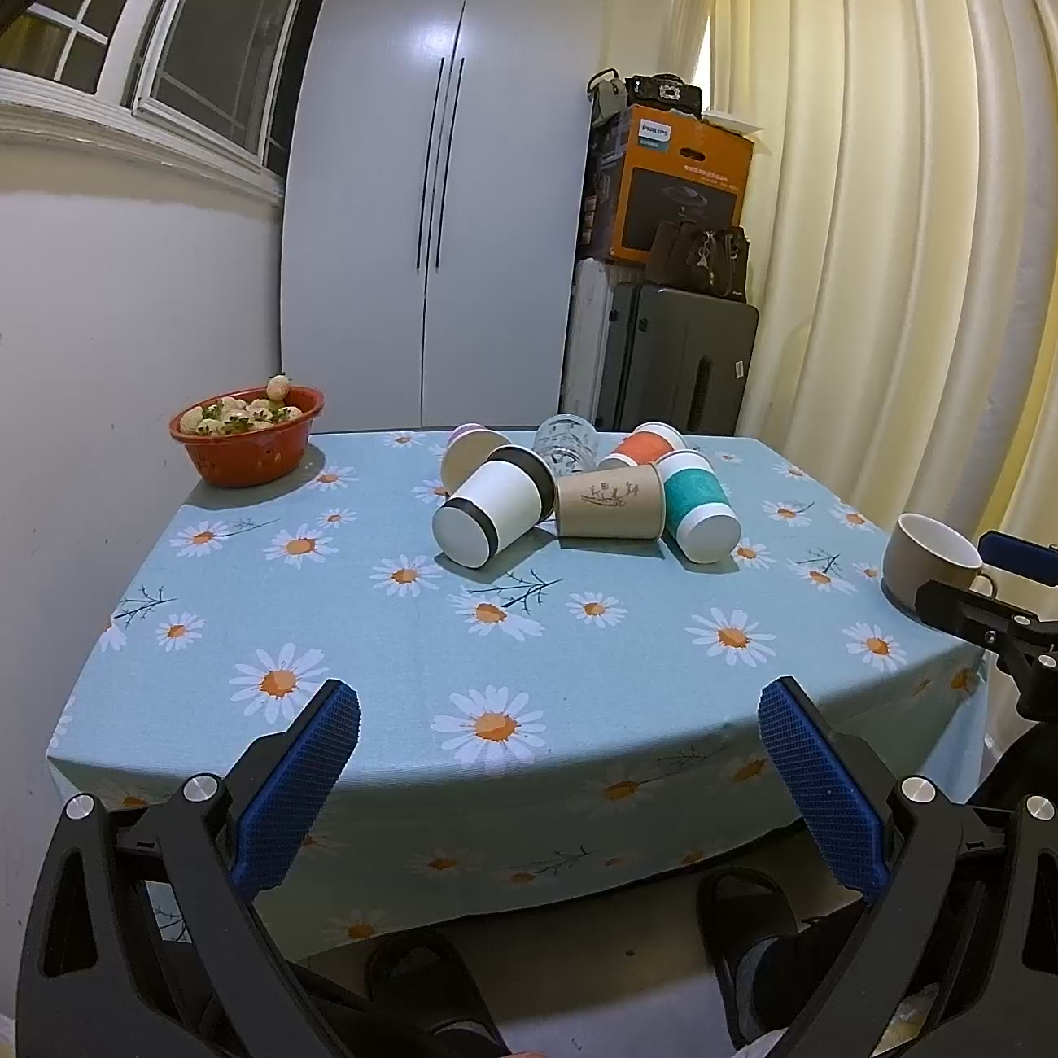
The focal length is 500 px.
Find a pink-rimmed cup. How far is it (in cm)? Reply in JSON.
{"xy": [465, 455], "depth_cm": 44.7}
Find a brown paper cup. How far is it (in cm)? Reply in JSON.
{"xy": [608, 505], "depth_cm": 41.3}
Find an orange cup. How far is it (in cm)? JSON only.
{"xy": [644, 445], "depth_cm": 50.3}
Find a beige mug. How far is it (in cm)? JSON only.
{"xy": [930, 566], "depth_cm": 35.7}
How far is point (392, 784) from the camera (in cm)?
22.2
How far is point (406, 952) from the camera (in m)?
0.405
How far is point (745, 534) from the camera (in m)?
0.490
